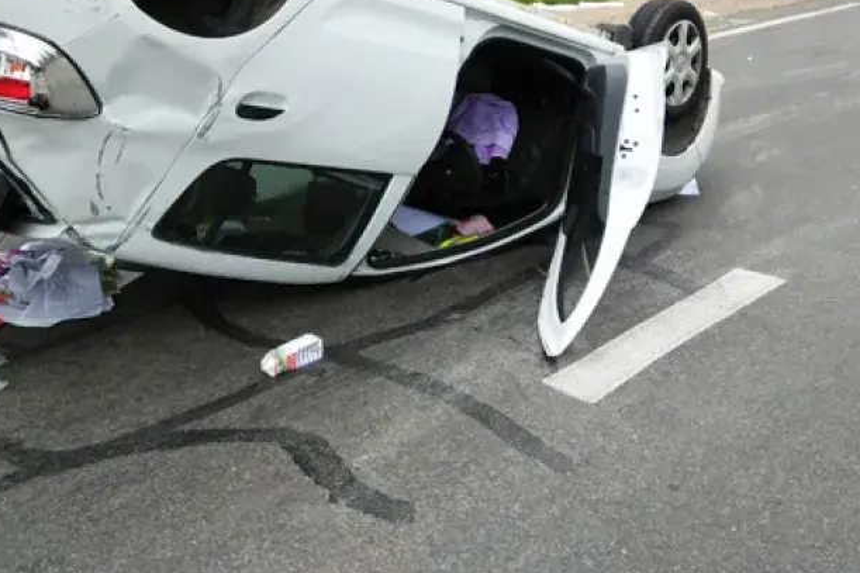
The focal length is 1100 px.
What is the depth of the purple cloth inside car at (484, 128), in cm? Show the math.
Edge pixels: (484, 92), (484, 165)
Actual span: about 28.5 cm
Span in the image = 165 - 92 = 73 px
Depth = focal length * actual span / span in the image = 1100 * 28.5 / 73 = 429.5 cm
